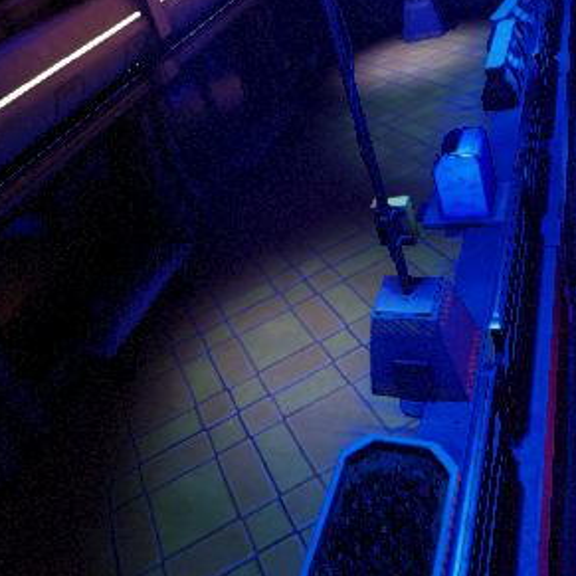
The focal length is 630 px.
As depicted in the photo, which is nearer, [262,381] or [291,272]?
[262,381]

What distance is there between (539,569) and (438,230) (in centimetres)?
514

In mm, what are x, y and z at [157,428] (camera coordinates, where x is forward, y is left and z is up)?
(8220, 1677, -1708)

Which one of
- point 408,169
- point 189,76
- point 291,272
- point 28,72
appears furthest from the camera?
point 189,76

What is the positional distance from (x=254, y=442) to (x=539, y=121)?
6.12m

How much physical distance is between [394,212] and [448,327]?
1365 millimetres

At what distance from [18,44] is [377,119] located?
814 cm

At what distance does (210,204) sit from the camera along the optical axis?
41.0 feet

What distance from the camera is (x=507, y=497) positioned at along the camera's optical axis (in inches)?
231

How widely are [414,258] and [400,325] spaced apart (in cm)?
256

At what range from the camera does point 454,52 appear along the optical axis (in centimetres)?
1506

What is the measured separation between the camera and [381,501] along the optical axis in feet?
19.0

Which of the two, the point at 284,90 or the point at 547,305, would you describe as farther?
the point at 284,90

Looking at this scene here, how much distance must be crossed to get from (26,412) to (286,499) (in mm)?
3567

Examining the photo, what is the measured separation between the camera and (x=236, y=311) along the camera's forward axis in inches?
378

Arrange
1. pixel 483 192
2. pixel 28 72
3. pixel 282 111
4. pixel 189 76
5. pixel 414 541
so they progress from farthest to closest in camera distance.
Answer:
pixel 282 111 → pixel 189 76 → pixel 483 192 → pixel 28 72 → pixel 414 541

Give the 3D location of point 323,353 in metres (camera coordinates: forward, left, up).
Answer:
(8.43, -0.41, -0.77)

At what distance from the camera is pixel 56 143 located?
317 inches

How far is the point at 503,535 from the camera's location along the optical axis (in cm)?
565

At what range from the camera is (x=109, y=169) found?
10.2 metres

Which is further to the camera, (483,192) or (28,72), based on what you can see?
(483,192)

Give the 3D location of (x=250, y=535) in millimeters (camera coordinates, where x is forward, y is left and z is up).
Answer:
(6756, 419, -2371)

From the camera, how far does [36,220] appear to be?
8.88m
